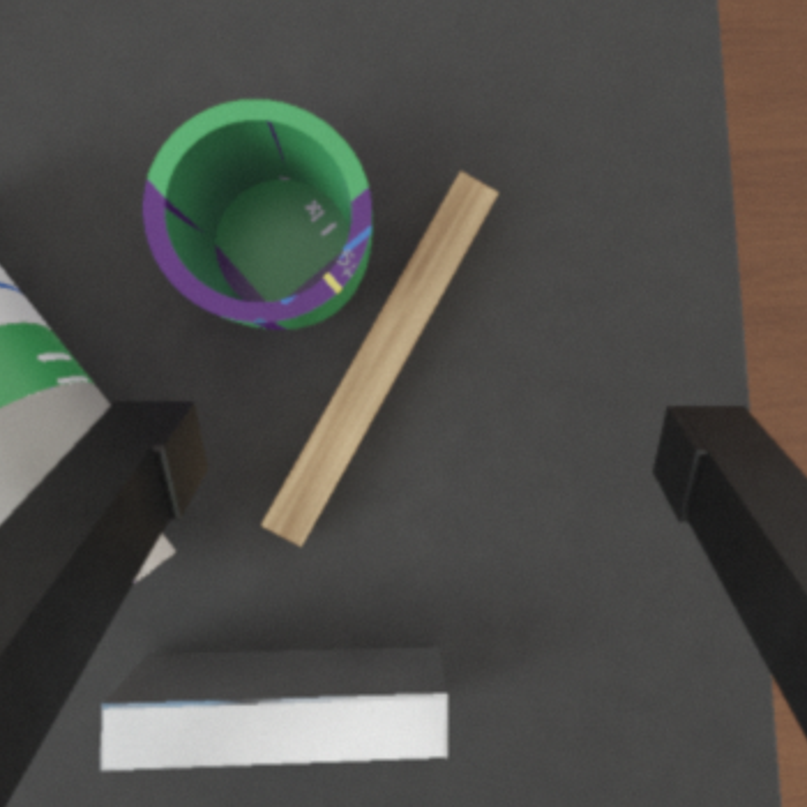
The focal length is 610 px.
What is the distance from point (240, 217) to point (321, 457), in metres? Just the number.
0.07
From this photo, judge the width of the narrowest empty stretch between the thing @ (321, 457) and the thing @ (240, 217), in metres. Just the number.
0.01
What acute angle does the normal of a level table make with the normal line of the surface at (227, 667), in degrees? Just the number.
90
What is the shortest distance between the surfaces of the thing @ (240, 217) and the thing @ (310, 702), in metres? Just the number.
0.09
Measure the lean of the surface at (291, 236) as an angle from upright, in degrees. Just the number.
90
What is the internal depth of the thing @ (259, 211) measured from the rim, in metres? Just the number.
0.03
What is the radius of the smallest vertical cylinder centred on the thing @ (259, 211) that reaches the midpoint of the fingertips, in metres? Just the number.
0.06
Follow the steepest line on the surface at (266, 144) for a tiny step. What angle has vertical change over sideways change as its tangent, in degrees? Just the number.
88
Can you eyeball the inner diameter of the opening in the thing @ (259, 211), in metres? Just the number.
0.04
